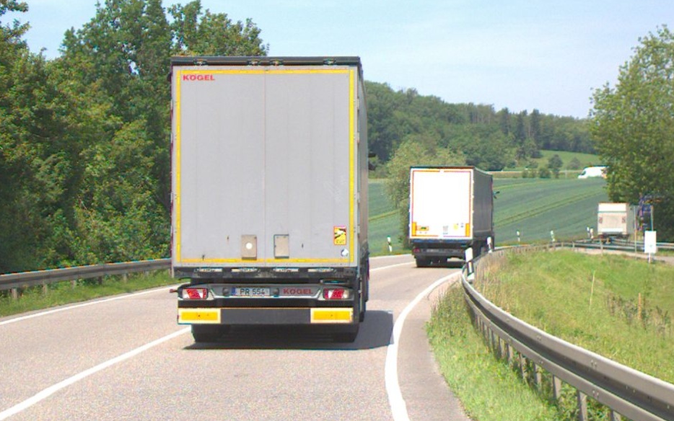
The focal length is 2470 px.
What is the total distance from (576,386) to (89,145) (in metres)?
56.0

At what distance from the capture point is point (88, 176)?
74067 mm

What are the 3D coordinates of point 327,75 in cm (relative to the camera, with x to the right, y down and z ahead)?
(-12, -176, 3259)

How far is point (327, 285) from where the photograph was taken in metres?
32.6

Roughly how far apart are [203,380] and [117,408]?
11.9 feet

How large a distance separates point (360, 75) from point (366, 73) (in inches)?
11.6

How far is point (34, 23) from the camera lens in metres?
62.8

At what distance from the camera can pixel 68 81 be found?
61585 mm

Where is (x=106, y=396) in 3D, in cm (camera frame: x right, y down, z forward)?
(-218, 175, 2325)

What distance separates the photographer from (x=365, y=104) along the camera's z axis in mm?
32370

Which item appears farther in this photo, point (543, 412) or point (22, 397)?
point (22, 397)

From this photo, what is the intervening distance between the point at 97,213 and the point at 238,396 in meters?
52.5

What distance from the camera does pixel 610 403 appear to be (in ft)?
59.0

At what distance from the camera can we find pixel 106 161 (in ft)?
248

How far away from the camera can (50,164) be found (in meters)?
64.2

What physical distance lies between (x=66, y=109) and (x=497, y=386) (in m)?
40.4

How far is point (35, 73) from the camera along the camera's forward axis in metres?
62.3

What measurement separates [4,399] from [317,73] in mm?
10623

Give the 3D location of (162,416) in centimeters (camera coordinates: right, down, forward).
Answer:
(-149, 175, 2112)
